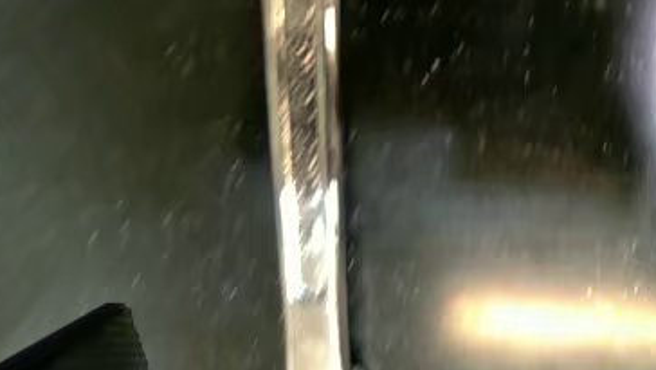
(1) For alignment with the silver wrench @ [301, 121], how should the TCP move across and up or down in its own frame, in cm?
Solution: You'd move 2.2cm to the left and 2.5cm up.
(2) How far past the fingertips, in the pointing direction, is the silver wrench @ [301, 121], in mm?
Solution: Roughly 28mm ahead of the tips.
